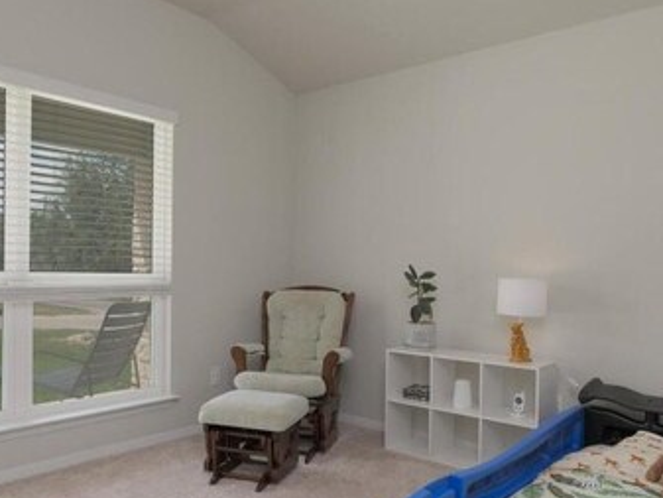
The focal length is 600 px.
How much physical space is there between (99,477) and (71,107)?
6.71ft

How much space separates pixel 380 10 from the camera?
145 inches

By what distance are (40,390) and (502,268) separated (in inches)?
109

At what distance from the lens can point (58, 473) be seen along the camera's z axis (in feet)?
10.2

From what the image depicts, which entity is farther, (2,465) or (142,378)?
(142,378)

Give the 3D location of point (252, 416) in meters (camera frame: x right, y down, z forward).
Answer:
(-0.40, 0.85, 2.99)

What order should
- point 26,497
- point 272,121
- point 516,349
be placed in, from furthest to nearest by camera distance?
point 272,121 > point 516,349 > point 26,497

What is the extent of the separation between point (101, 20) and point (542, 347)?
3161 millimetres

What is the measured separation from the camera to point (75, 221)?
134 inches

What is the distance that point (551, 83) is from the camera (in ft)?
11.8

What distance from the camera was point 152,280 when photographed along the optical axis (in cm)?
375

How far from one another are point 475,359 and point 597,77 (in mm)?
1674

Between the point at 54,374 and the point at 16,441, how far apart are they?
41 cm

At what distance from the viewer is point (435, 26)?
3732mm

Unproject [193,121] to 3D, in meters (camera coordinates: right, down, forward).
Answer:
(-0.92, -0.83, 3.99)

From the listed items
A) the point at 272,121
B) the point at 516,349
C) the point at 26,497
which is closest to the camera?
the point at 26,497

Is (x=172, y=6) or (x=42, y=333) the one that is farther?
(x=172, y=6)

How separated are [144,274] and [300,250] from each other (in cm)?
135

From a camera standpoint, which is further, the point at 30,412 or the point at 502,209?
the point at 502,209

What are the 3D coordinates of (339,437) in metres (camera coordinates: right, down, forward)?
(0.05, 1.26, 3.94)

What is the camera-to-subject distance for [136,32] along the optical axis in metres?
3.66

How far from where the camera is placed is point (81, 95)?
11.0ft

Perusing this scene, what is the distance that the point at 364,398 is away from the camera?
4264mm
